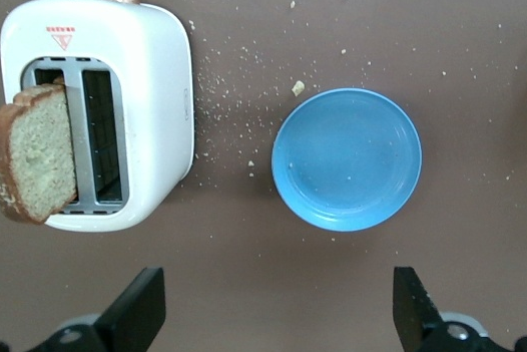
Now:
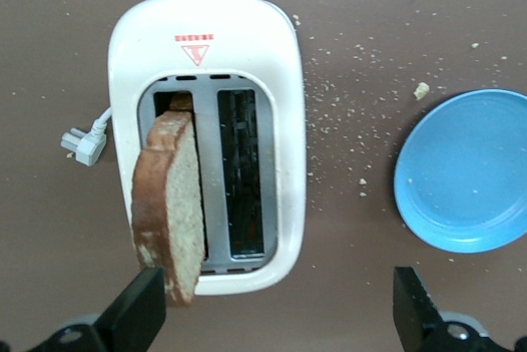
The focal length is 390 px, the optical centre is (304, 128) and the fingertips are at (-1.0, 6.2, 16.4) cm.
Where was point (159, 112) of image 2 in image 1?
[38, 83]
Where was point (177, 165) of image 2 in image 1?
[33, 118]
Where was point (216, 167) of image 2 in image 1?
[83, 129]
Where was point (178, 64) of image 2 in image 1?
[50, 48]
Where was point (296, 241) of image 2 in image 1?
[146, 190]
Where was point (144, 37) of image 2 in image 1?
[24, 27]
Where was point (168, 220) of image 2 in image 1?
[11, 152]
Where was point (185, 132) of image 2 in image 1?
[52, 98]
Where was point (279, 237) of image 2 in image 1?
[130, 186]
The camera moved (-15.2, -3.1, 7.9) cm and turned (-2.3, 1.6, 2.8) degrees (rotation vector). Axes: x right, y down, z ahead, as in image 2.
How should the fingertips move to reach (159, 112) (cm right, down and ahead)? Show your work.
Same point in image 1: (38, 83)
Lens distortion: small
Without the rotation = (38, 83) rotated by (2.3, -1.6, -2.8) degrees = (18, 80)
Disparity in x = 18 − 159 = -141 px
Pixels from centre = 18 − 304 = -286 px
Depth = (focal length × move right − pixels from centre × move ahead) / disparity = (390 × (-15.2) − (-286) × 7.9) / (-141) = (-5928 − (-2259.4)) / (-141) = -3668.6 / (-141) = 26.0 cm
Right of the camera = (x − centre x) × depth / focal length = (159 − 304) × 26.0 / 390 = -9.7 cm
Down from the camera = (y − centre y) × depth / focal length = (112 − 128) × 26.0 / 390 = -1.1 cm
Offset = (right, down, depth) − fingertips = (-9.7, -1.1, 26.0) − (-1.0, 6.2, 16.4) = (-8.7, -7.3, 9.6) cm
Between the fingers? no
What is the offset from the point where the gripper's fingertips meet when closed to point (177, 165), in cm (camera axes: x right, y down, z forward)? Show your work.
Same point in image 1: (33, 118)
Lens distortion: small
Without the rotation = (33, 118) rotated by (2.3, -1.6, -2.8) degrees = (16, 116)
Disparity in x = 16 − 177 = -161 px
Pixels from centre = 16 − 304 = -288 px
Depth = (focal length × move right − pixels from centre × move ahead) / disparity = (390 × (-15.2) − (-288) × 7.9) / (-161) = (-5928 − (-2275.2)) / (-161) = -3652.8 / (-161) = 22.7 cm
Right of the camera = (x − centre x) × depth / focal length = (177 − 304) × 22.7 / 390 = -7.4 cm
Down from the camera = (y − centre y) × depth / focal length = (165 − 128) × 22.7 / 390 = 2.2 cm
Offset = (right, down, depth) − fingertips = (-7.4, 2.2, 22.7) − (-1.0, 6.2, 16.4) = (-6.4, -4.0, 6.3) cm
Between the fingers? no
